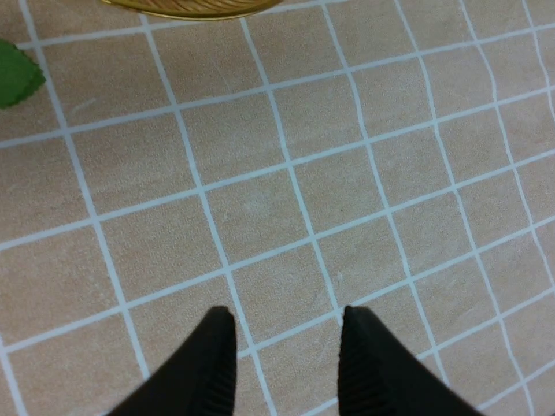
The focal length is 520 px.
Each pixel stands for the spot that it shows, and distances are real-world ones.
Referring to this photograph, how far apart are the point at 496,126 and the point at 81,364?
0.865ft

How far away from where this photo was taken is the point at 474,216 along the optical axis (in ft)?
0.999

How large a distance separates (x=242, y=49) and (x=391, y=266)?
0.136m

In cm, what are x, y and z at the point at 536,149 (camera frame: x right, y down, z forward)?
(16.3, -3.7, 32.9)

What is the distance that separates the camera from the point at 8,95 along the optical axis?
198 mm

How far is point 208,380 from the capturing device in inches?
3.27

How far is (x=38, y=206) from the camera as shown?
216 millimetres

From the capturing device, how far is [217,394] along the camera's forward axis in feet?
0.288

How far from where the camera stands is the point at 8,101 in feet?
0.655

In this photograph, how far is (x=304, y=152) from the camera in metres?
0.267

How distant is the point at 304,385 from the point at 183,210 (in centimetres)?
10.2

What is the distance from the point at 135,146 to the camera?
23.4cm

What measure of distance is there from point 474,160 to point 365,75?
0.278ft

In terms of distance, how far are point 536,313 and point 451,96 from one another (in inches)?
5.50

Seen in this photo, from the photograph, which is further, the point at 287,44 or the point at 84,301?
the point at 287,44

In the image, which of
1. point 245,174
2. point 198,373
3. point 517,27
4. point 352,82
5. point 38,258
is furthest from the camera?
point 517,27

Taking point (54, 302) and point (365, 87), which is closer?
point (54, 302)

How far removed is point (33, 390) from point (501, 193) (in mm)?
267

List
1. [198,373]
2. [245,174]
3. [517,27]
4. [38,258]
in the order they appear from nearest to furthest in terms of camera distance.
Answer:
[198,373] → [38,258] → [245,174] → [517,27]

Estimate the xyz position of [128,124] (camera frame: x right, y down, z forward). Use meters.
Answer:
(-0.066, -0.037, 0.234)

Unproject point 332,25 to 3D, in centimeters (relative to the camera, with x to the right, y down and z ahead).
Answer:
(3.0, -9.8, 28.2)

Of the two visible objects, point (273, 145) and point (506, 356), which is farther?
point (506, 356)

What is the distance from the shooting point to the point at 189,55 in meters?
0.250
